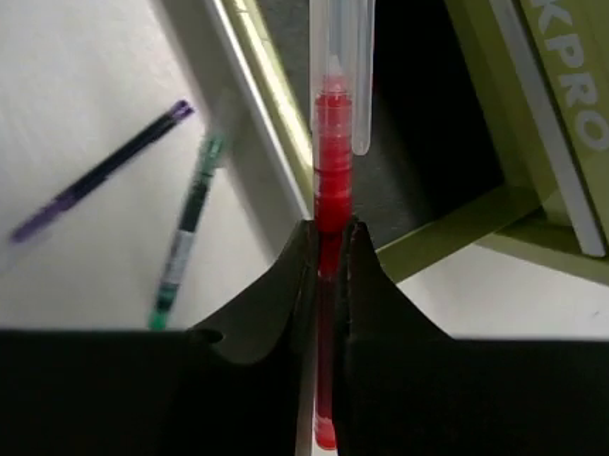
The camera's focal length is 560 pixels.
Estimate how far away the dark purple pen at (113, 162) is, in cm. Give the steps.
Real span ~ 11.5 cm
Edge pixels: (11, 242), (189, 104)
Apparent span = sqrt((189 - 11)**2 + (242 - 104)**2) = 225 px
Depth = focal length * real span / apparent span = 560 * 11.5 / 225 = 28.6 cm
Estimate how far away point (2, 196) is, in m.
0.280
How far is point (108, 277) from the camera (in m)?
0.301
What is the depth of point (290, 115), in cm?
25.7
